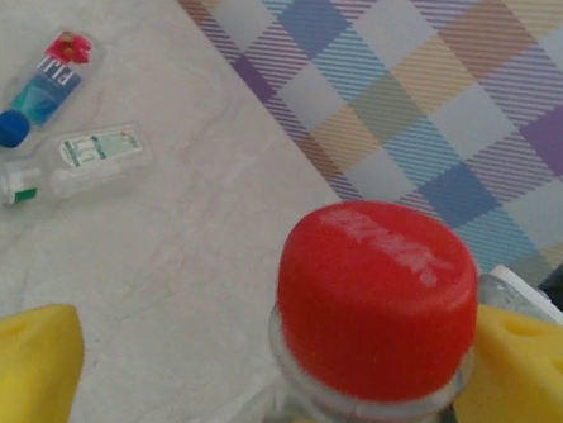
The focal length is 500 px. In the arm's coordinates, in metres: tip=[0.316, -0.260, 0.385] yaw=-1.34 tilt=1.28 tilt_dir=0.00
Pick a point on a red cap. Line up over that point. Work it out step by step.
Red cap: at (378, 293)
Spot straight below the gripper: (261, 330)
Error right in the picture ~ -0.005 m, ignoring height (the point only appears right of the landing spot because of the viewpoint)
Error up in the picture ~ -0.006 m, ignoring height (the point only appears above the landing spot because of the viewpoint)
Picture right, in the arm's axes = (cos(yaw), sin(yaw)) = (cos(-1.34), sin(-1.34)) = (0.229, -0.973)
Picture up, in the arm's axes = (-sin(yaw), cos(yaw)) = (0.973, 0.229)
Move = error right * picture right + error up * picture up = -0.005 * (0.229, -0.973) + (-0.006) * (0.973, 0.229) = (-0.007, 0.003) m
Target = tip + move = (0.316, -0.260) + (-0.007, 0.003) = (0.309, -0.257) m
Length of the move = sqrt((-0.007)**2 + 0.003**2) = 0.008 m
Lined up before the move (within 0.02 m)? 0.008 < 0.02, so yes
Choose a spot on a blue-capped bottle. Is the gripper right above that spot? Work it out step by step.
Blue-capped bottle: at (46, 84)
Spot straight below the gripper: (261, 330)
Error right in the picture ~ -0.029 m
Error up in the picture ~ 0.334 m
Picture right, in the arm's axes = (cos(yaw), sin(yaw)) = (cos(-1.34), sin(-1.34)) = (0.229, -0.973)
Picture up, in the arm's axes = (-sin(yaw), cos(yaw)) = (0.973, 0.229)
Move = error right * picture right + error up * picture up = -0.029 * (0.229, -0.973) + 0.334 * (0.973, 0.229) = (0.318, 0.105) m
Target = tip + move = (0.316, -0.260) + (0.318, 0.105) = (0.634, -0.155) m
Length of the move = sqrt(0.318**2 + 0.105**2) = 0.335 m
Lined up (within 0.02 m)? 0.335 >= 0.02, so no
